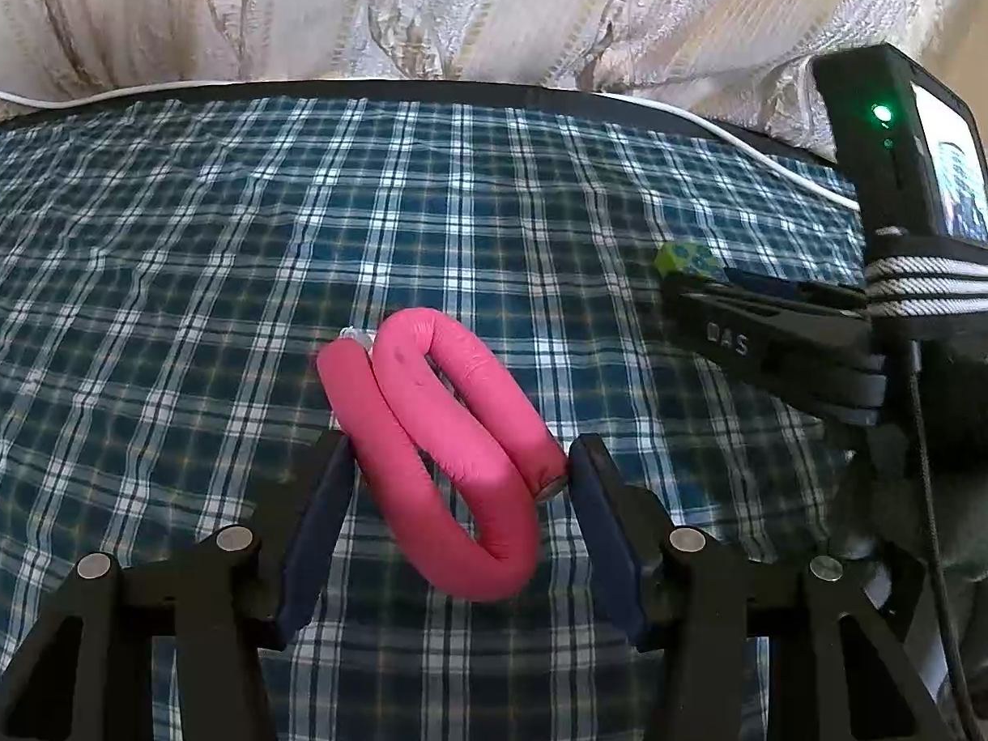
how wide the pink foam roll seen at 449,452 is? I need it in centimetres. No need to be exact. The breadth of the pink foam roll seen at 449,452 is about 5 cm.
Quick check: how far is the blue plaid cloth seen at 134,290 from the pink foam roll seen at 449,452? I need it in centimetres. No need to be exact. The real-world distance between the blue plaid cloth seen at 134,290 and the pink foam roll seen at 449,452 is approximately 18 cm.
How much distance separates the camera from the blue plaid cloth seen at 134,290? I need it in centimetres. No need to be exact. Along the camera's viewing axis, the blue plaid cloth seen at 134,290 is 20 cm out.
the depth at the pink foam roll seen at 449,452? I need it in centimetres. No need to be exact. The range from the camera to the pink foam roll seen at 449,452 is 11 cm.
